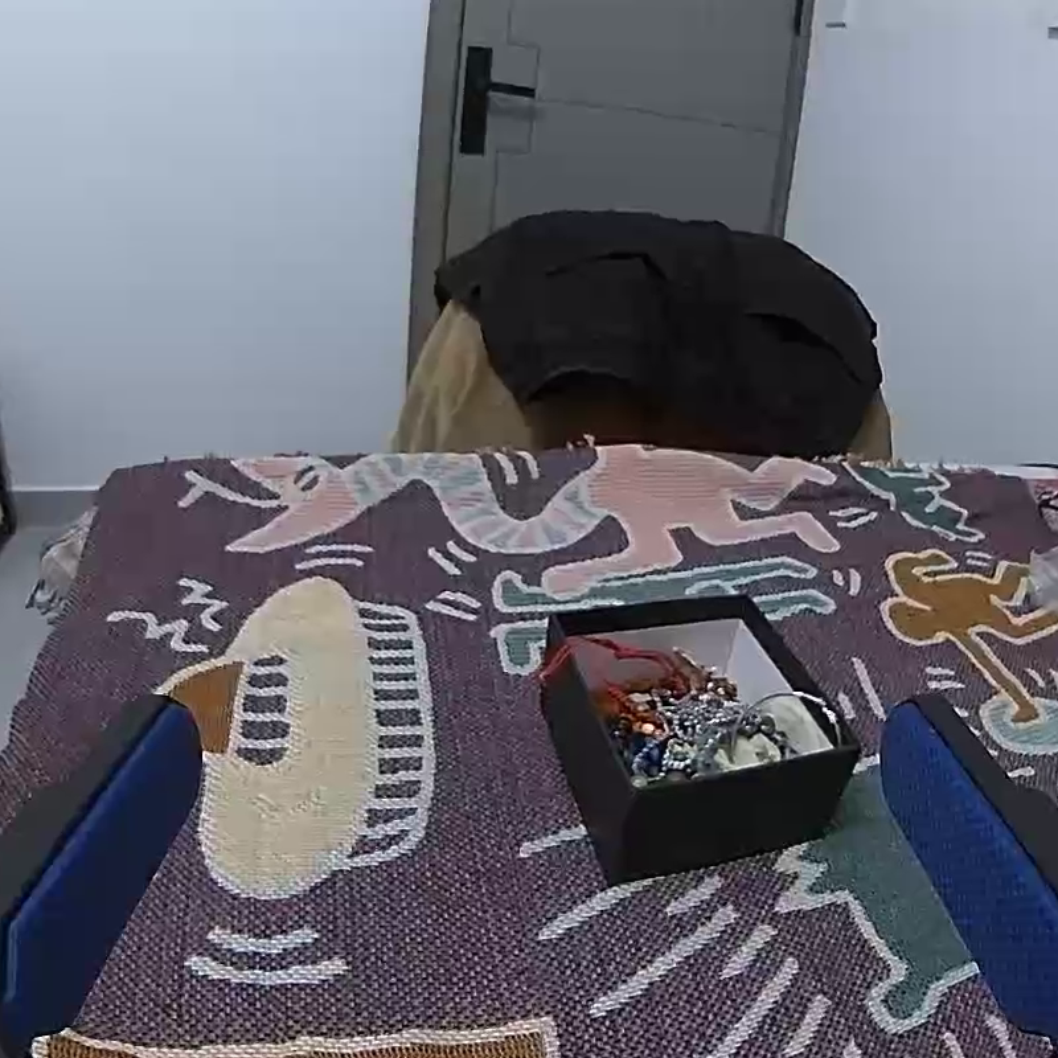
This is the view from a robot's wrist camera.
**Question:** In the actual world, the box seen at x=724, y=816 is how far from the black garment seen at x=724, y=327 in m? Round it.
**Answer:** 0.62m

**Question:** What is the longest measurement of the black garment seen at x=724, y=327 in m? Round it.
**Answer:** 0.49m

